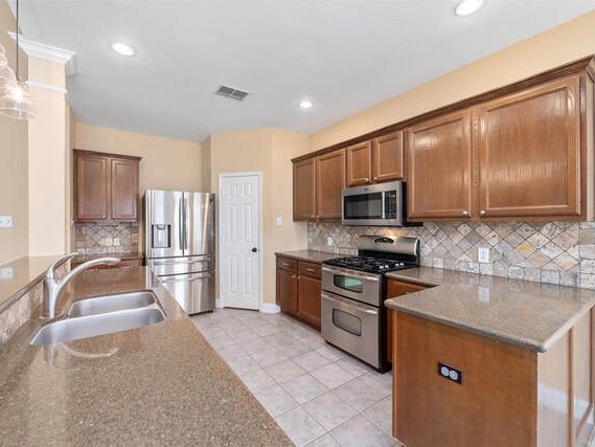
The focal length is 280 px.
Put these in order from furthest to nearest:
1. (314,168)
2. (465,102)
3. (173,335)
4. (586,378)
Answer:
(314,168) > (465,102) > (586,378) > (173,335)

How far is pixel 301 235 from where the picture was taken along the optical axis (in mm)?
4433

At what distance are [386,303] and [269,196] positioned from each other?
2.84 metres

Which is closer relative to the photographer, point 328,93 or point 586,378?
point 586,378

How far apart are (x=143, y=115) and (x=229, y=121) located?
1090 millimetres

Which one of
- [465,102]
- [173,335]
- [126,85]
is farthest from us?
[126,85]

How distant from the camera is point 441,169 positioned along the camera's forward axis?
7.71 ft

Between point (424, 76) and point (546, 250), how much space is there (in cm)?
182

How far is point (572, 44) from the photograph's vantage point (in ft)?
6.51

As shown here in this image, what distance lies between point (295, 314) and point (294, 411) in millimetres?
1730

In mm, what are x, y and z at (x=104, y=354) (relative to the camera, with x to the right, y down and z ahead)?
(-637, 430, 908)

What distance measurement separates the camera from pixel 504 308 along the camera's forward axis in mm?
1497

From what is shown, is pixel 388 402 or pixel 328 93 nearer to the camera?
pixel 388 402

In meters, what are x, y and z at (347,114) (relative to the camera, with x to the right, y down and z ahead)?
(0.65, -1.42, 3.69)

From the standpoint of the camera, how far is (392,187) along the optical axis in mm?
2668

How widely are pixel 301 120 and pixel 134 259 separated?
9.50 feet

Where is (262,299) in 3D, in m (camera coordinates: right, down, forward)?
(-0.51, 1.13, 4.15)

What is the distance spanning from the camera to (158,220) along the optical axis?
12.3 feet

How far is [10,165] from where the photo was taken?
2.36 m

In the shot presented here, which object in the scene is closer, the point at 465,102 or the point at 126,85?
the point at 465,102

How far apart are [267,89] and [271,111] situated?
58 centimetres

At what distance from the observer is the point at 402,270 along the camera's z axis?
2.58 meters

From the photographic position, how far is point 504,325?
4.17ft
